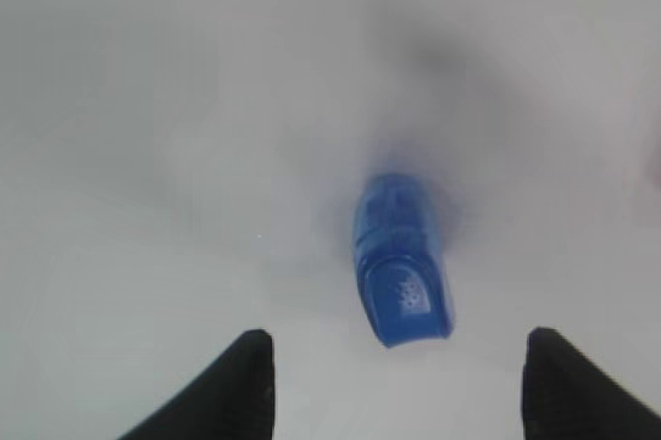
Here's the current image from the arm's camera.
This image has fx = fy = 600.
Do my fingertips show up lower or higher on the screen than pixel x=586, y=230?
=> Lower.
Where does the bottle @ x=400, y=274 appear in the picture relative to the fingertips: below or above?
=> Above.
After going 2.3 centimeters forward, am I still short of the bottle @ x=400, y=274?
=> No.
